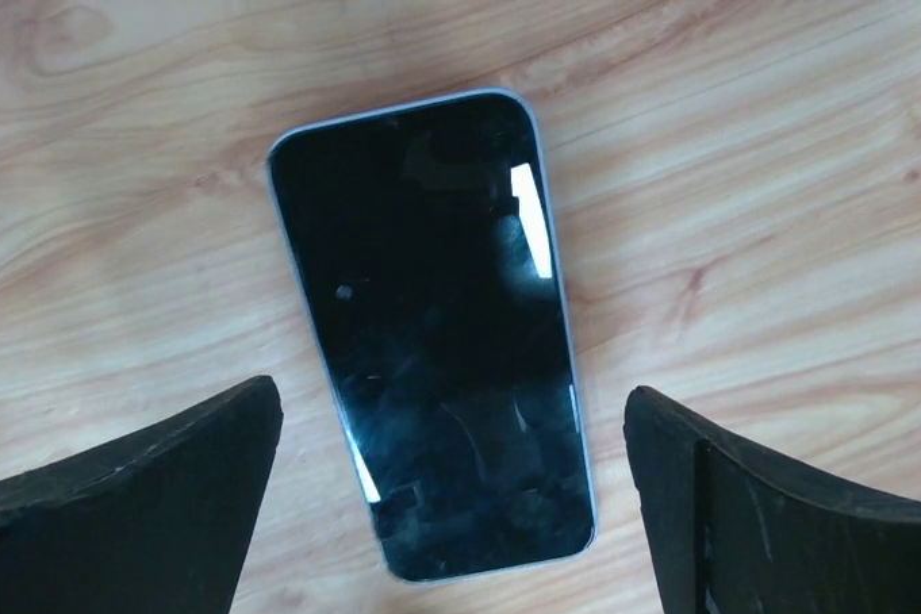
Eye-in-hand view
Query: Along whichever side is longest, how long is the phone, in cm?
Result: 14.6 cm
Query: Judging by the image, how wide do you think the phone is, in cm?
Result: 7.2 cm
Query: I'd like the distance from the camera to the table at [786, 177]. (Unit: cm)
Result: 16.4 cm
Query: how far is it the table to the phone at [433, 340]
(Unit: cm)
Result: 11.1 cm
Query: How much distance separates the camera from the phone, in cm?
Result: 16.7 cm
